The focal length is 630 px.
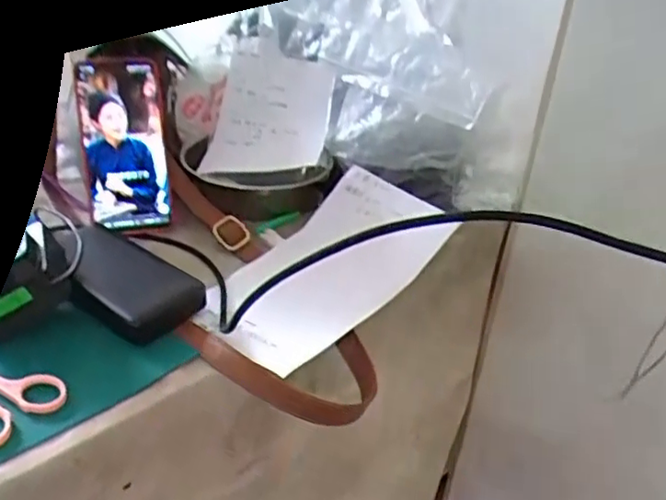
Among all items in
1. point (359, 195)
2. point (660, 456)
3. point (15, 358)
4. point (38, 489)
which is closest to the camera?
point (38, 489)

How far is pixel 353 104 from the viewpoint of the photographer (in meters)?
0.651

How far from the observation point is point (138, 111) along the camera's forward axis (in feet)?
1.989

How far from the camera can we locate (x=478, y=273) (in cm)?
68.0

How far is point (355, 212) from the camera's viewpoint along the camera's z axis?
0.634 meters

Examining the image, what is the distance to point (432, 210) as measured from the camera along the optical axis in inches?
24.12

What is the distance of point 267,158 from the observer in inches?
27.51

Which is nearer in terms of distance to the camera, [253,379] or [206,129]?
[253,379]

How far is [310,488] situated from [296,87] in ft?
1.404

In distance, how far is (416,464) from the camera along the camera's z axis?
2.490ft

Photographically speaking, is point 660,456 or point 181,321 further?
point 660,456

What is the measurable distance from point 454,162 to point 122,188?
336mm

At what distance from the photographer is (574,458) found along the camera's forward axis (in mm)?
740

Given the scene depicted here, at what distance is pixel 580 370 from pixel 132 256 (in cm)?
48.4

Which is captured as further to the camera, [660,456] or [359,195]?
[660,456]

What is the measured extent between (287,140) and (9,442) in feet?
1.369

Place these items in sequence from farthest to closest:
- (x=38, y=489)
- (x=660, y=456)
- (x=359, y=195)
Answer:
(x=660, y=456)
(x=359, y=195)
(x=38, y=489)

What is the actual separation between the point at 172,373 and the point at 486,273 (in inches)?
14.58

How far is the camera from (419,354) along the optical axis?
710mm

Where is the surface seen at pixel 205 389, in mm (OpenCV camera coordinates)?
(-89, 97, 442)

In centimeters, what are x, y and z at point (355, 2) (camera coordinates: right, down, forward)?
(2.7, -29.4, 75.0)

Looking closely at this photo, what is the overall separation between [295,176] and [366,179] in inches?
2.80

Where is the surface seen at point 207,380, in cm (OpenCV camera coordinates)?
(-8.8, 9.2, 44.2)
